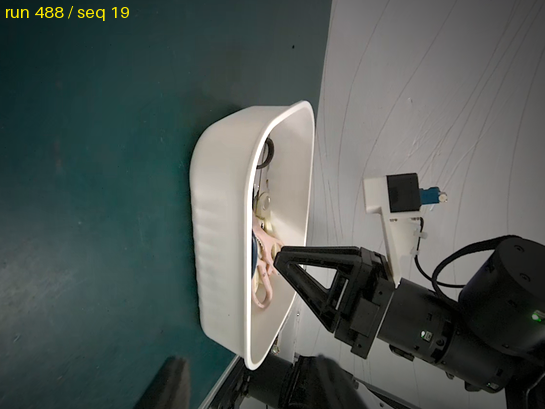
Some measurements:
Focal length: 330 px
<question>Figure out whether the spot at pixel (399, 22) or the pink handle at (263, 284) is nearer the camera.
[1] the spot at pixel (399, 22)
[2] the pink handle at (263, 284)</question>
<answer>[2] the pink handle at (263, 284)</answer>
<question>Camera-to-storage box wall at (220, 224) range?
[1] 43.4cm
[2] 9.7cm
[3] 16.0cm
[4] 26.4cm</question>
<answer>[4] 26.4cm</answer>
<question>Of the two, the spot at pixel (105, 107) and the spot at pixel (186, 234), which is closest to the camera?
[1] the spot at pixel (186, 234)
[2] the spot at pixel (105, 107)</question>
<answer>[2] the spot at pixel (105, 107)</answer>
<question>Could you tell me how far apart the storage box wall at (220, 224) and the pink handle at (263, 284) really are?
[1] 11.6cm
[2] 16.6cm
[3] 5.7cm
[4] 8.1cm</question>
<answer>[2] 16.6cm</answer>
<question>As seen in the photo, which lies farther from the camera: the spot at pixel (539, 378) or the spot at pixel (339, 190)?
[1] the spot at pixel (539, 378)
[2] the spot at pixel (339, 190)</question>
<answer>[2] the spot at pixel (339, 190)</answer>
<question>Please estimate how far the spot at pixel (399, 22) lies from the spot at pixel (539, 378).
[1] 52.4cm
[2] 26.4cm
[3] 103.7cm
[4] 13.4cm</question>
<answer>[1] 52.4cm</answer>
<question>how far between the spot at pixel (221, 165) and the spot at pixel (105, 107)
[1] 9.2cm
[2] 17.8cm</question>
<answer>[1] 9.2cm</answer>
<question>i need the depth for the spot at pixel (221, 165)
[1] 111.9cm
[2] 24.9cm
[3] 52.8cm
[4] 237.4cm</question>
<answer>[2] 24.9cm</answer>
